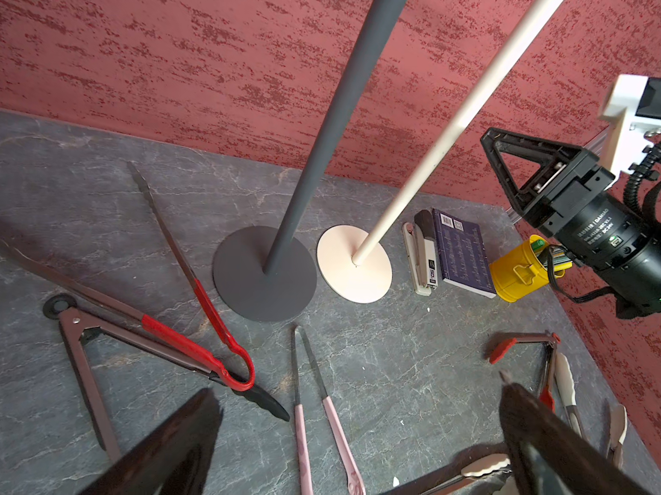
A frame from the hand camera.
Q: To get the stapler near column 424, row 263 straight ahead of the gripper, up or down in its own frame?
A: down
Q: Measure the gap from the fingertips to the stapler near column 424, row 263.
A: roughly 43.6 centimetres
